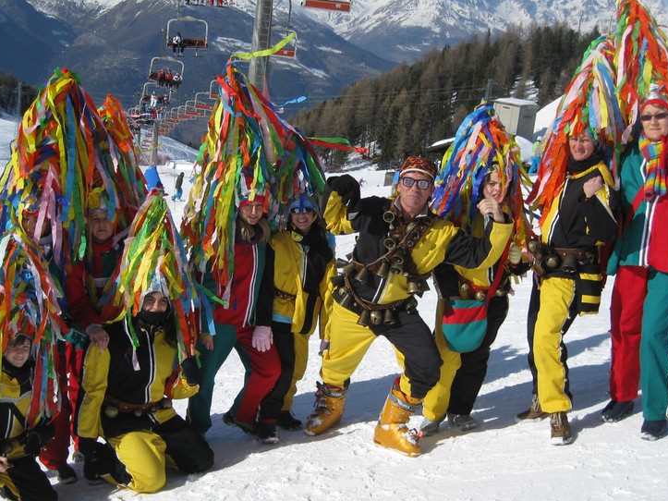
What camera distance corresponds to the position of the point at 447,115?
74347mm

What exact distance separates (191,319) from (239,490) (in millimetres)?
1028

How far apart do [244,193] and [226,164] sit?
216mm

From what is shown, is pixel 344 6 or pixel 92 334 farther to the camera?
pixel 344 6

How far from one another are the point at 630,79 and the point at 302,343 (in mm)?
2680

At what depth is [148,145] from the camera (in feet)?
96.3

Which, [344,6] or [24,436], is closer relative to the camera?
[24,436]

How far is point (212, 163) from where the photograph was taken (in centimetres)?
460

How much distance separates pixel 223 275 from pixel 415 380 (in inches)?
52.3

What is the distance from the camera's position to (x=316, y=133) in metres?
77.1

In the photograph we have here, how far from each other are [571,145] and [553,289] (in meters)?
0.87

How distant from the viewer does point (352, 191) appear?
4.37 metres

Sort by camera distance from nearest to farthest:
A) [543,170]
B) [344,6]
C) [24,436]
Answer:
1. [24,436]
2. [543,170]
3. [344,6]

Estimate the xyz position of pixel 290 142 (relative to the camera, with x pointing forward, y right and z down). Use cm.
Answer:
(476, -28, -70)

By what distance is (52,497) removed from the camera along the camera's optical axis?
399cm

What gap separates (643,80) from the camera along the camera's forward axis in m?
4.59

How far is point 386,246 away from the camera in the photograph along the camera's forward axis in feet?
14.0

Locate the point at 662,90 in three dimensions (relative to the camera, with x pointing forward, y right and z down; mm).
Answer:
(4397, 1939, -946)

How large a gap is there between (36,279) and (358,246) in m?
1.83

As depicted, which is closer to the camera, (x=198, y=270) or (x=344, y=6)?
(x=198, y=270)

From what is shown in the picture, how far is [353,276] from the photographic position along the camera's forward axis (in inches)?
174

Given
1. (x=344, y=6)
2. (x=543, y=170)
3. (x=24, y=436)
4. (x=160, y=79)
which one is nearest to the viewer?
(x=24, y=436)

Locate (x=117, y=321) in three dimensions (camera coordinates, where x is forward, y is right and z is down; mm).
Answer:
(4243, -1262, 412)
